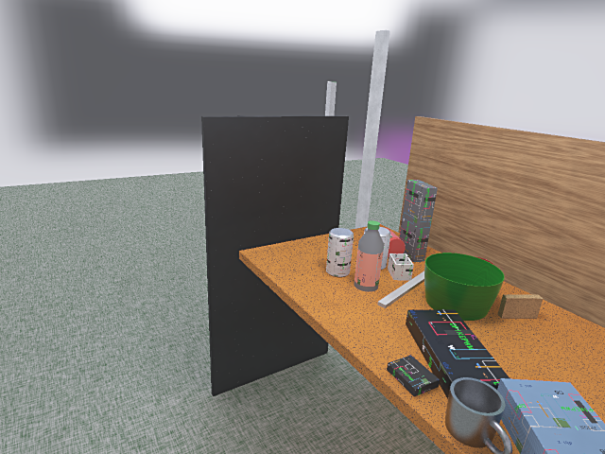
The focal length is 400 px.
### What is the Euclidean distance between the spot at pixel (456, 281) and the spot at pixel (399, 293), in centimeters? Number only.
16.8

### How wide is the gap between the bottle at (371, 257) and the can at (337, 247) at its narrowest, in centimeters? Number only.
3.3

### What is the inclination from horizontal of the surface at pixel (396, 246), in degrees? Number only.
90

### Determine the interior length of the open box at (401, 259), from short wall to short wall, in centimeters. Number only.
6.4

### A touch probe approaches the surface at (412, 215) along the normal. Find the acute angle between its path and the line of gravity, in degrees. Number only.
90

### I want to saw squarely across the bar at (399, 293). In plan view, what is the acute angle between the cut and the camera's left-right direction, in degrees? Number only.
42

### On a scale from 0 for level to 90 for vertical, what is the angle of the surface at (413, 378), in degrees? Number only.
1

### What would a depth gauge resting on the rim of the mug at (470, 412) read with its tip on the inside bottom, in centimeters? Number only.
5.7

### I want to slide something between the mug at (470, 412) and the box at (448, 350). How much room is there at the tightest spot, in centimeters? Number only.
1.1

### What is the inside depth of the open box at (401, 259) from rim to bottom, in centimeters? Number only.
4.4

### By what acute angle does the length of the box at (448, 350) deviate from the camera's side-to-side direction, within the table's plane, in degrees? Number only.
85

